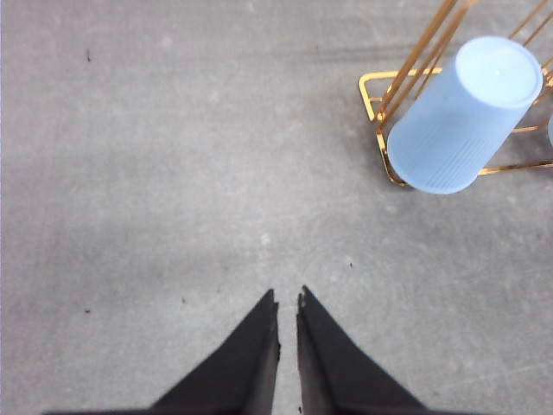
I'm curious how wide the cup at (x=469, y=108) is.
67 millimetres
